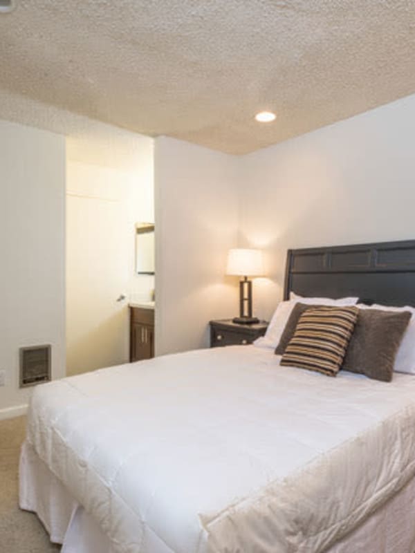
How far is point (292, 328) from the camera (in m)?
2.619
